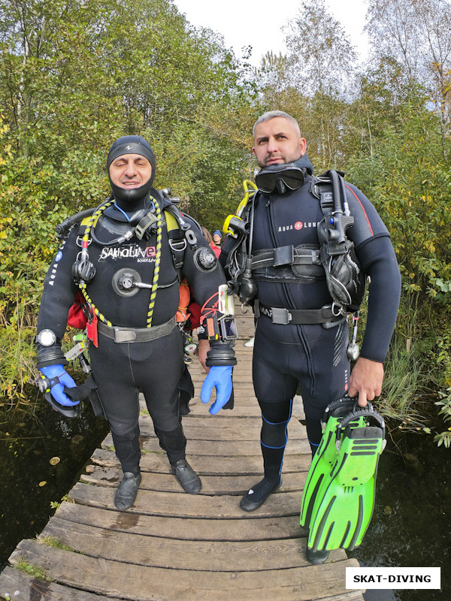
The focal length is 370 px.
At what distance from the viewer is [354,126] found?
44.0 ft

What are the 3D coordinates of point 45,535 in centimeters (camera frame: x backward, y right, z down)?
(-221, -106, 139)

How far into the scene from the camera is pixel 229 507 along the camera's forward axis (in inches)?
95.7

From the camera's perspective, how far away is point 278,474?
2.45 metres

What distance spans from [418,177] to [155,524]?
441cm

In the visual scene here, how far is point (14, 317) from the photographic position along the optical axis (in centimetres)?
487

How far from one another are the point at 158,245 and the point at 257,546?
1.80 metres

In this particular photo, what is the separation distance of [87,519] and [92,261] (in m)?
1.63

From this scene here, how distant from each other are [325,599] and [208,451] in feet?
4.42

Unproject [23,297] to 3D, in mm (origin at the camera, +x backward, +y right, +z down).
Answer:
(-4914, -2651, -35)

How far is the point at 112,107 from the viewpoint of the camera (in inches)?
237

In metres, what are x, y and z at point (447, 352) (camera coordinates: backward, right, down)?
(-4.56, 2.71, 0.64)

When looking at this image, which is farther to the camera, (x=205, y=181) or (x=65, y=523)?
(x=205, y=181)

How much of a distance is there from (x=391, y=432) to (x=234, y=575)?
2.81m

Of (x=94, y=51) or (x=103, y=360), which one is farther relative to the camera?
(x=94, y=51)

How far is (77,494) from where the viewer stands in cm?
255

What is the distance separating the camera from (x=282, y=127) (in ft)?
6.22

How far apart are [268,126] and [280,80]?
14008 mm

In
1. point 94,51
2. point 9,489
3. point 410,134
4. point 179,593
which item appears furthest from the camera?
point 94,51

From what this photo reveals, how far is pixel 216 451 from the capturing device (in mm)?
3014

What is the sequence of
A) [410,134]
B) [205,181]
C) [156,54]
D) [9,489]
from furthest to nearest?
[205,181] > [156,54] > [410,134] > [9,489]

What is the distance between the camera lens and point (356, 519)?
177 centimetres

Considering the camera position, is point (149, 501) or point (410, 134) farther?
point (410, 134)
